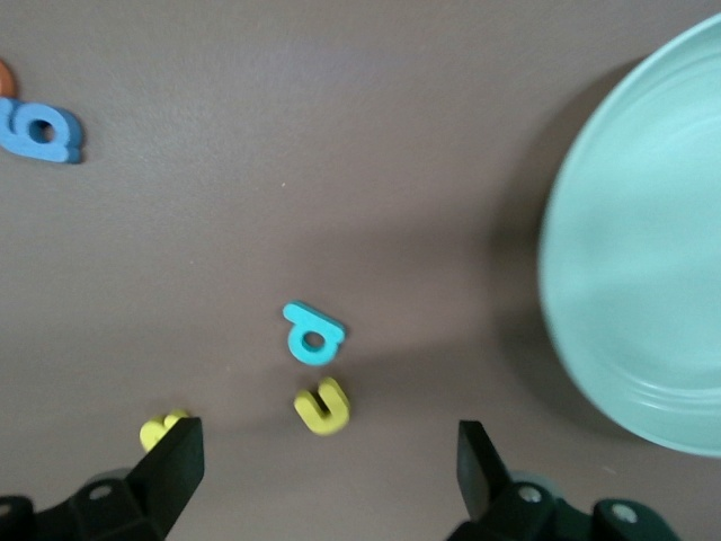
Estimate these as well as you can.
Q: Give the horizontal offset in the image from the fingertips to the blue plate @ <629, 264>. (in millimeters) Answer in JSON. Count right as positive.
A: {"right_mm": 136}
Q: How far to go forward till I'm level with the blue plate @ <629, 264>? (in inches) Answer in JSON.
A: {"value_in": 2}
